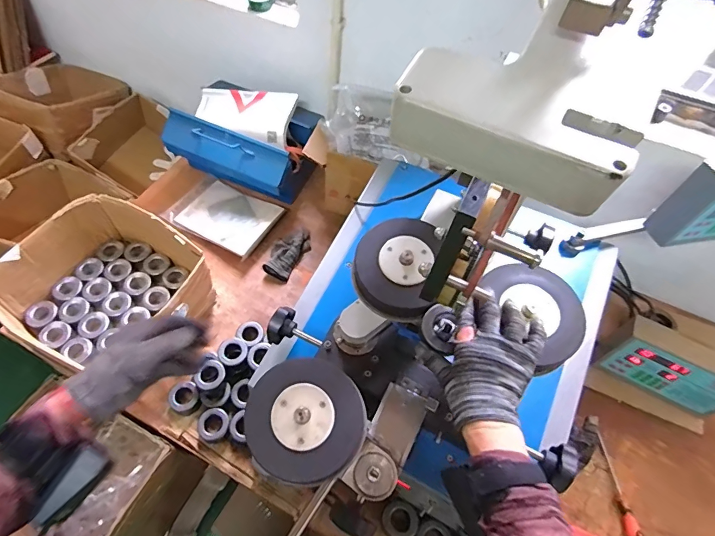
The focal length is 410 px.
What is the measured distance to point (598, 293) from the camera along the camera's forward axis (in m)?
0.78

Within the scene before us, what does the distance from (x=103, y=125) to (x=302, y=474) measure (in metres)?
1.27

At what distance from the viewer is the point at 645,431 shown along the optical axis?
2.954 feet

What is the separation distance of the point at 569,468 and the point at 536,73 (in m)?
0.56

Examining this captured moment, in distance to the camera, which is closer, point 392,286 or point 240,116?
point 392,286

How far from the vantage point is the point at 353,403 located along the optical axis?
0.48m

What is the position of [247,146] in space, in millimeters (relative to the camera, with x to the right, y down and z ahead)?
(-272, -298, 999)

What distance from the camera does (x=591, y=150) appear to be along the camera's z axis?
0.19 meters

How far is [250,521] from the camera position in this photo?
121.4cm

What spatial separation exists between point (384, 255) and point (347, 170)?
520 millimetres

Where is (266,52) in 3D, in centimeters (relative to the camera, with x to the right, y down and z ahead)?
(-24.2, -56.9, 107.7)

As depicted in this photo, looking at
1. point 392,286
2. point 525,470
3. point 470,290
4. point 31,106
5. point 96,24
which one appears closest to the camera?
point 525,470

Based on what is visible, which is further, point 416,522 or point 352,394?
point 416,522

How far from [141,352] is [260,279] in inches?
24.19

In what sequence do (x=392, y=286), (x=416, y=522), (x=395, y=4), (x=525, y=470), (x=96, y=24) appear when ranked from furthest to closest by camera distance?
(x=96, y=24)
(x=395, y=4)
(x=416, y=522)
(x=392, y=286)
(x=525, y=470)

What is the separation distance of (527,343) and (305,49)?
0.86 metres

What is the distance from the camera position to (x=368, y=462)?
1.760ft

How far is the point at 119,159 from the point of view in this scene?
4.463ft

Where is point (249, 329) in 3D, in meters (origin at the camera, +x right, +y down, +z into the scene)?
(-0.241, 0.136, 0.899)

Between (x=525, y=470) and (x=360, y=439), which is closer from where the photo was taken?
(x=525, y=470)

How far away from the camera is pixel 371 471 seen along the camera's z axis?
0.52 metres

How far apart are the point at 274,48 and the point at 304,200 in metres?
0.39

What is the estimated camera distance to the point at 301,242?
104.9 cm
